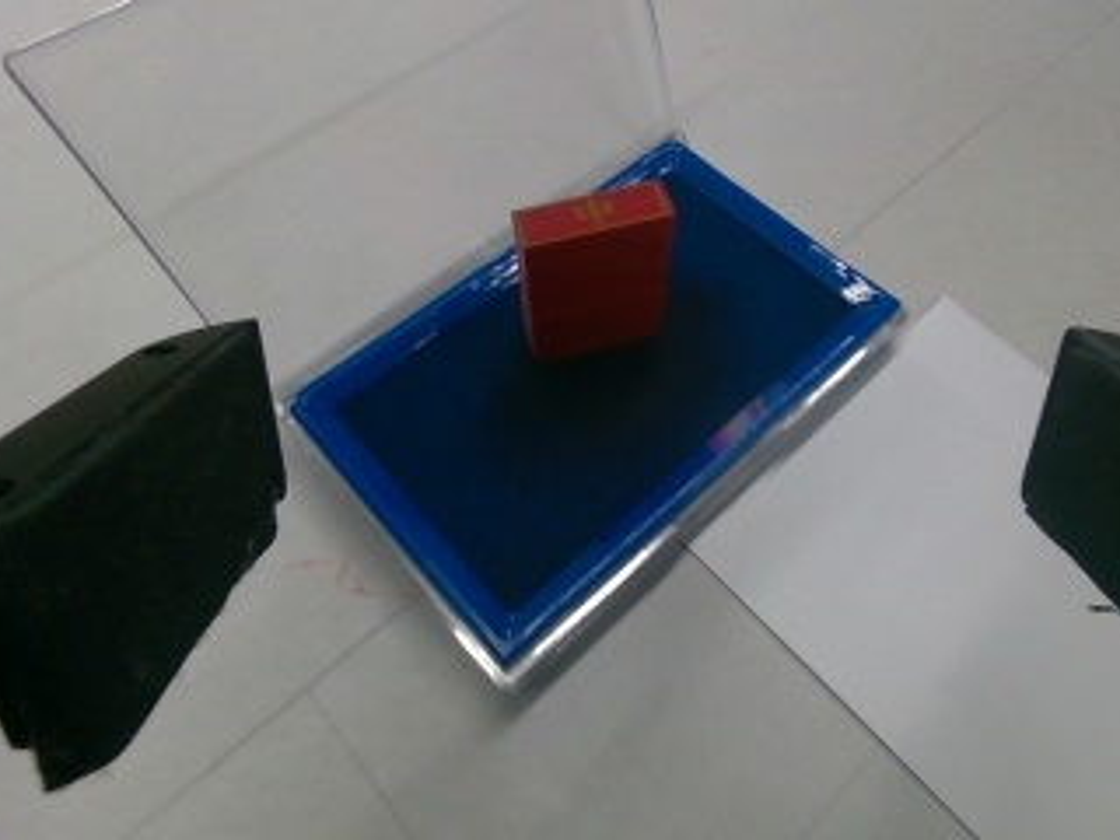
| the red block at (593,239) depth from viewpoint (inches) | 6 |
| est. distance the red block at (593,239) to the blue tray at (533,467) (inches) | 2 |
